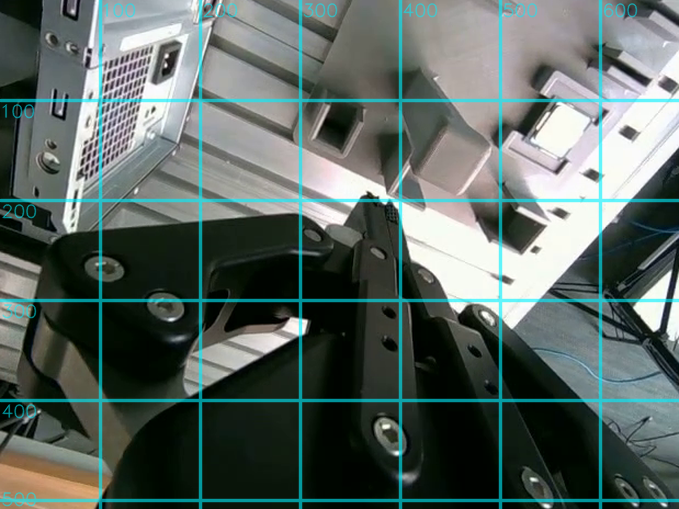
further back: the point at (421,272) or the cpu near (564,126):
the cpu near (564,126)
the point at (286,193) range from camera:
0.369 m
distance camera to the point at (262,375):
0.073 m
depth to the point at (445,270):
0.409 m
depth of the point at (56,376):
0.081 m
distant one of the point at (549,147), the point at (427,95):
the point at (549,147)
